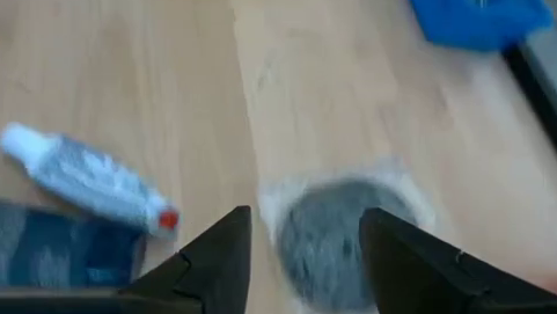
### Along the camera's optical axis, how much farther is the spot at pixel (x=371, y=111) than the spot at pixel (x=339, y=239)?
My estimate is 6.7 centimetres.

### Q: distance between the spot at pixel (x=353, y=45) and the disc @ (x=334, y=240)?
Around 17.8 centimetres.

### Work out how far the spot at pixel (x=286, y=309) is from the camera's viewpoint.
20.1 centimetres, roughly.

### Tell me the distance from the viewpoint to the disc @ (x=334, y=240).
Depth: 22.6 centimetres.

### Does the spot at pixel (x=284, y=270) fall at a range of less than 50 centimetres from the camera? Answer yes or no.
yes

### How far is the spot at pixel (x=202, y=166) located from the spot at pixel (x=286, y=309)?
9.3 centimetres or so.

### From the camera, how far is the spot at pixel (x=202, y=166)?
Roughly 22.3 centimetres.

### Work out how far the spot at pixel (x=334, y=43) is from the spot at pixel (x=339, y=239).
roughly 17.1 centimetres

